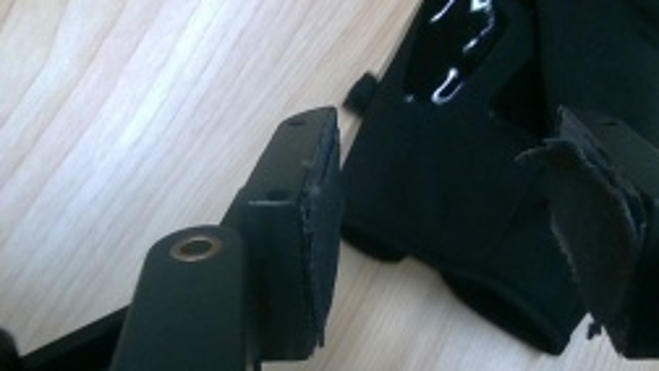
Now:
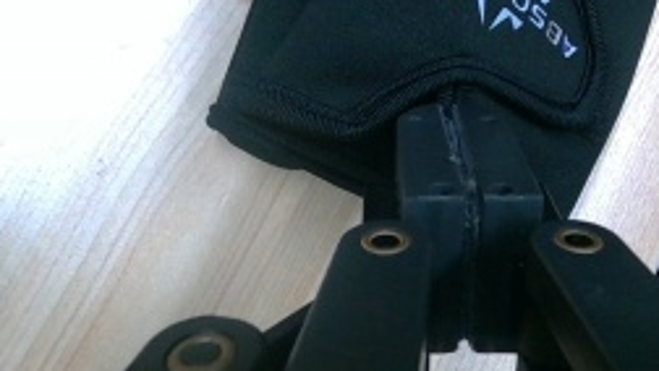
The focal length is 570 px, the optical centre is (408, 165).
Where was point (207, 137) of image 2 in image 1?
hidden
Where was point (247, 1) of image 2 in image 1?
[357, 121]
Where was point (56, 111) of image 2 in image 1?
[190, 197]
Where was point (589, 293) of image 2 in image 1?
on the gripper
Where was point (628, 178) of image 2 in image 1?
out of view
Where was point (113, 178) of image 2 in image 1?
hidden
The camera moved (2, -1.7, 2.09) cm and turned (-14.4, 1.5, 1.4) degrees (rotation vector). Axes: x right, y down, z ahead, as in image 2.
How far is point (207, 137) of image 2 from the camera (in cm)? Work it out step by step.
Match in image 1: hidden, so can't triangulate
Depth by eye ≈ 15.0 cm
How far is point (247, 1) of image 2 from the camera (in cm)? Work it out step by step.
Match in image 1: (357, 121)
Lens distortion: small
Without the rotation = (357, 121) rotated by (14.4, -1.5, -1.4) degrees = (336, -28)
Shift in x = 336 - 247 = 89 px
Pixels from centre = 336 - 408 = -72 px
Depth = (focal length · move right - pixels from centre · move ahead) / shift = (570 · 2 - (-72) · 2.09) / 89 = (1140 - (-150.48)) / 89 = 1290.48 / 89 = 14.5 cm
